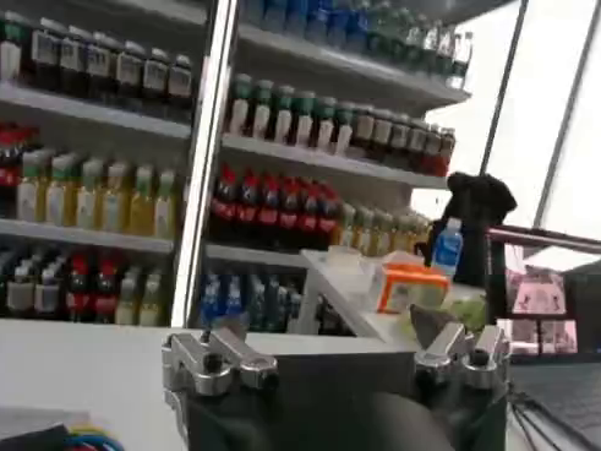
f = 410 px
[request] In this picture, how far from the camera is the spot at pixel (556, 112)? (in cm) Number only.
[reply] 224.5
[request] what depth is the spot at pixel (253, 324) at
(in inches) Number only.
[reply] 55.1
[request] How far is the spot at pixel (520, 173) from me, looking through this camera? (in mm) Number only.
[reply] 2271
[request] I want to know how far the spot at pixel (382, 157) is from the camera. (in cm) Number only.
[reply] 148.5
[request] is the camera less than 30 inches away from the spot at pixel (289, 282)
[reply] no
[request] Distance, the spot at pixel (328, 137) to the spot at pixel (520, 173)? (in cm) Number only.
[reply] 146.7
